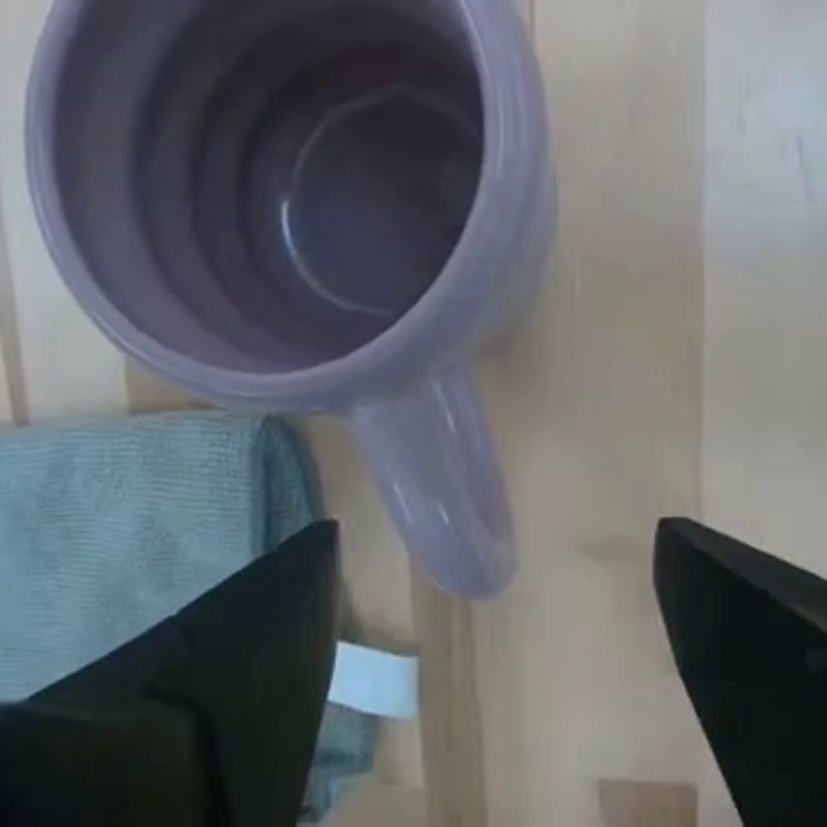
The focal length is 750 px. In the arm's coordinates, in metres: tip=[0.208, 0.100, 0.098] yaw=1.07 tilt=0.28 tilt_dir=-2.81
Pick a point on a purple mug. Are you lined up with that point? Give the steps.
Purple mug: at (292, 194)
Going straight down, the gripper lands at: (542, 417)
Gap right in the picture ≈ -0.071 m
Gap up in the picture ≈ 0.063 m
Picture right, in the arm's axes = (cos(yaw), sin(yaw)) = (cos(1.07), sin(1.07)) = (0.480, 0.877)
Picture up, in the arm's axes = (-sin(yaw), cos(yaw)) = (-0.877, 0.480)
Move = gap right × picture right + gap up × picture up = -0.071 × (0.480, 0.877) + 0.063 × (-0.877, 0.480) = (-0.089, -0.032) m
Goal = tip + move = (0.208, 0.100) + (-0.089, -0.032) = (0.119, 0.068) m
Length of the move = √((-0.089)² + (-0.032)²) = 0.095 m
Lined up (within 0.02 m)? 0.095 ≥ 0.02, so no
